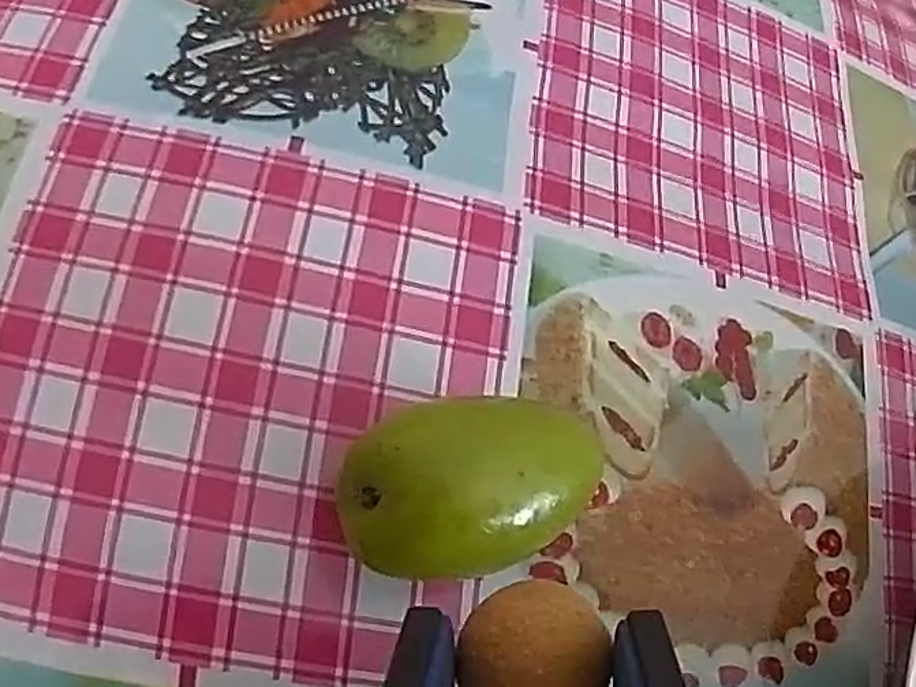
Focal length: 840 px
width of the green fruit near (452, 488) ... 1.4 inches.
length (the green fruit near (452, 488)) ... 2.1 inches.
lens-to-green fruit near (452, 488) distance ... 6.1 inches.
